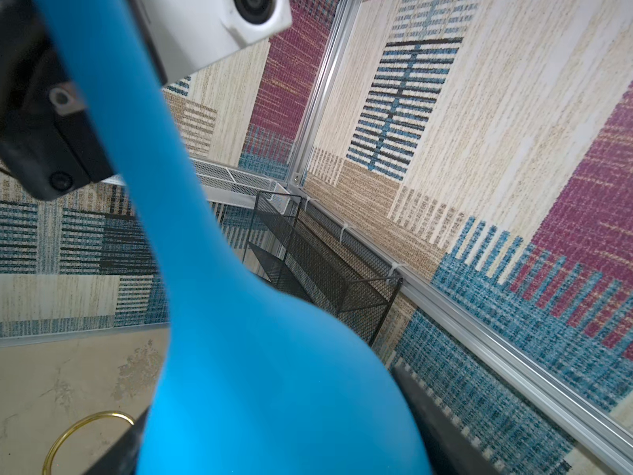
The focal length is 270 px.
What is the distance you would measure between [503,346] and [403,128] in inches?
13.77

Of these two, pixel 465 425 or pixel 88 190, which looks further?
pixel 88 190

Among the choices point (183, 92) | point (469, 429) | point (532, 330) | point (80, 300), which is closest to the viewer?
point (469, 429)

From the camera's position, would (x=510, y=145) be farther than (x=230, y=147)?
No

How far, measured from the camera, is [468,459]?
7.1 centimetres

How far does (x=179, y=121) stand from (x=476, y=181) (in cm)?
54.6

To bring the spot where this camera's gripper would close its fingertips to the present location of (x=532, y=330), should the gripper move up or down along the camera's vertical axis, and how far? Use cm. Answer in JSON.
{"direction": "down", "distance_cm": 5.7}

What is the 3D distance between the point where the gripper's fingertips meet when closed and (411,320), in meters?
0.424

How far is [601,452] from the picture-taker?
271 mm

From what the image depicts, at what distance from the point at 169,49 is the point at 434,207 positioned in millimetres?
413

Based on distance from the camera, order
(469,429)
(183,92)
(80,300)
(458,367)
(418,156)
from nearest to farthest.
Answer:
(469,429)
(458,367)
(418,156)
(183,92)
(80,300)

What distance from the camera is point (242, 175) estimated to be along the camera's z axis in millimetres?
637

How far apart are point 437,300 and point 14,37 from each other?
433 mm

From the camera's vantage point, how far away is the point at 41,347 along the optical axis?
1.568 ft

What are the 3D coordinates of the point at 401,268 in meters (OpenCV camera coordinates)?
(0.133, 0.047, 0.441)

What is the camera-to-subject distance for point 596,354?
313 millimetres

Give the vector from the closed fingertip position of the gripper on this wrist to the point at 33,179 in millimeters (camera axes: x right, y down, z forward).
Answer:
(-103, -71, 2)

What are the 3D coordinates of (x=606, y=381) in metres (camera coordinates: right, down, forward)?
(0.299, 0.140, 0.309)

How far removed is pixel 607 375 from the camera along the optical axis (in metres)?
0.308

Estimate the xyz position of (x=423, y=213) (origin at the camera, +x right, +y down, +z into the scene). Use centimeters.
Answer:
(17.5, -3.7, 46.2)

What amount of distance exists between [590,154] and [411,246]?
0.231 m

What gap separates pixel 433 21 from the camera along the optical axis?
1.514ft

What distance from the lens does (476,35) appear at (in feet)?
1.342

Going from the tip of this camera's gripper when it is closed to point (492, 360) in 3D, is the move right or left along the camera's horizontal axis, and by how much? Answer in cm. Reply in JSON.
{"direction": "right", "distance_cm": 21.5}

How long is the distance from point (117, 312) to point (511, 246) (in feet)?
2.625

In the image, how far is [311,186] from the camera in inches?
27.10

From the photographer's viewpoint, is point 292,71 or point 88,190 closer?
point 88,190
